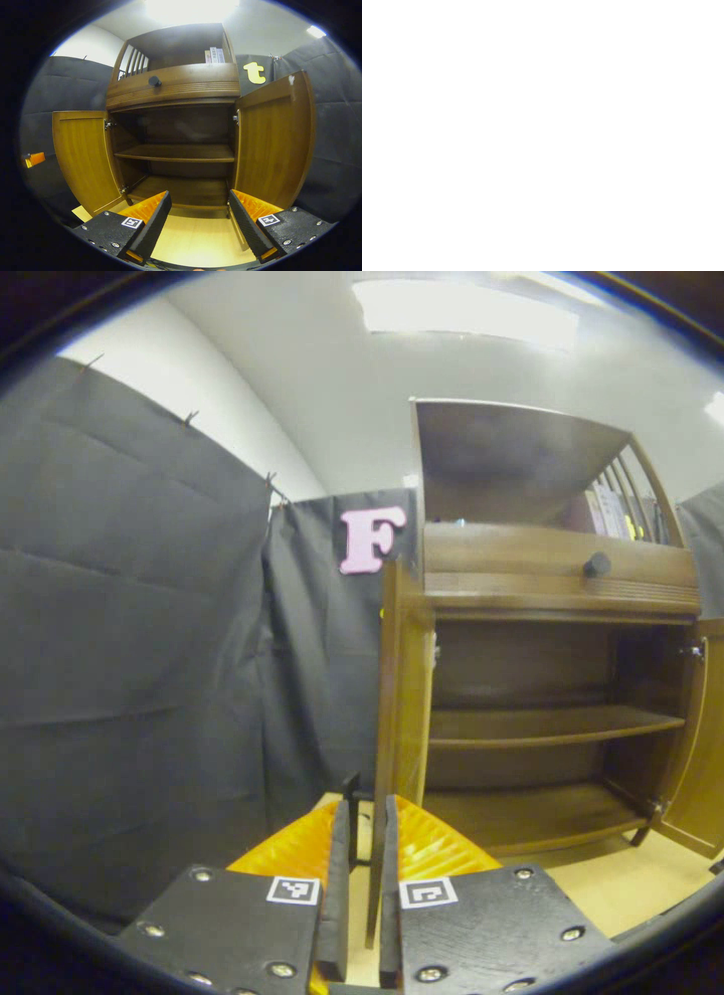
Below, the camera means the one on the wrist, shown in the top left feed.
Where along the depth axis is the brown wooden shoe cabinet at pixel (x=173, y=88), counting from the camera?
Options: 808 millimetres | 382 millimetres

382 millimetres

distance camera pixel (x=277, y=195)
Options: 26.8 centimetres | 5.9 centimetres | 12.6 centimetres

12.6 centimetres

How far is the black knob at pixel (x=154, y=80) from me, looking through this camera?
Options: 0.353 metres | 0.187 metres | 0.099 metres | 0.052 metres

0.353 metres

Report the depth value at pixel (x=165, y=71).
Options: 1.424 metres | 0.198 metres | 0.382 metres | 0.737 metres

0.382 metres

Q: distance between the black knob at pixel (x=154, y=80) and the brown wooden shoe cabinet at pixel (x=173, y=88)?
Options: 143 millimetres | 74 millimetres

74 millimetres

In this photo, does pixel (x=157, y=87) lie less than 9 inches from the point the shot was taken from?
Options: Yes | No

No

